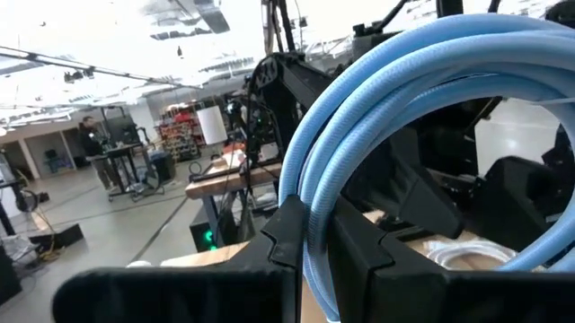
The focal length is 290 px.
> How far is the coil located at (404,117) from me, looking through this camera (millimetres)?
Approx. 80 millimetres.
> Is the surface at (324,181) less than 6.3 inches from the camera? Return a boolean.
True
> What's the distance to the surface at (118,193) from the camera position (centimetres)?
Approx. 581.1 centimetres.
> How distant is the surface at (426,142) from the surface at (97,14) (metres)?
Approx. 5.869 metres.
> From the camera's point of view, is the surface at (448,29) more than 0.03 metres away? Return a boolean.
True
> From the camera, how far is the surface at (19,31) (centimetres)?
Approx. 427.0 centimetres.
